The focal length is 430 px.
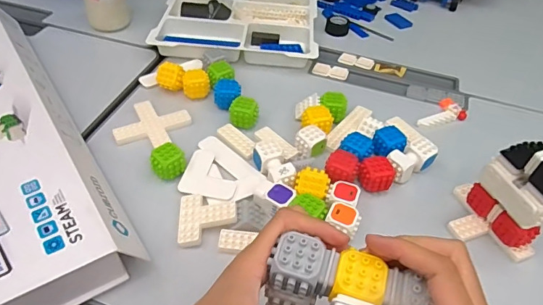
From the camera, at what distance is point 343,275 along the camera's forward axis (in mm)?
262

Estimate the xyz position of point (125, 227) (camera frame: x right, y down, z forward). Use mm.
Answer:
(-146, 75, 415)

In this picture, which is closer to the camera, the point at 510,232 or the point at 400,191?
the point at 510,232

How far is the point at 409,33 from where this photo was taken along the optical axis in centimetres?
81.9

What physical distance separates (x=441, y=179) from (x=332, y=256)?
0.322 meters

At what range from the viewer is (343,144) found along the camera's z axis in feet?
1.759

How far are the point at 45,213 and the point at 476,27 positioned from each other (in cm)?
82.6

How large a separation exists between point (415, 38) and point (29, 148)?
668 millimetres

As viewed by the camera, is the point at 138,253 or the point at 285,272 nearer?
the point at 285,272

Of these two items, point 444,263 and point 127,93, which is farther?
point 127,93

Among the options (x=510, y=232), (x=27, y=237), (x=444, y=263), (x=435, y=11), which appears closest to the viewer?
(x=444, y=263)

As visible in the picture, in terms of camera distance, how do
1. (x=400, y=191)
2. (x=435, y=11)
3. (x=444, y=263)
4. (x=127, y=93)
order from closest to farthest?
(x=444, y=263), (x=400, y=191), (x=127, y=93), (x=435, y=11)

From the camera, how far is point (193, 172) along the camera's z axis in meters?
0.509

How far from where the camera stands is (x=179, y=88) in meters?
0.622

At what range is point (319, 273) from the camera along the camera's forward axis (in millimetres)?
265

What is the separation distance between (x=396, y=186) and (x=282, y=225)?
0.289 meters

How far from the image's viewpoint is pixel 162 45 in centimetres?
66.9

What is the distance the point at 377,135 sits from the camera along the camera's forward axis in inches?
21.65

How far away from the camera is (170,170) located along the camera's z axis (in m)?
0.494

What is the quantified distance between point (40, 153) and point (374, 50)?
1.885 ft

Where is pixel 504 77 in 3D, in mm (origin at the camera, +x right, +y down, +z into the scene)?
(391, -126, 750)

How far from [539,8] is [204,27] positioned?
717mm

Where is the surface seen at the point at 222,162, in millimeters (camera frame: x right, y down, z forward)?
(-60, 13, 523)
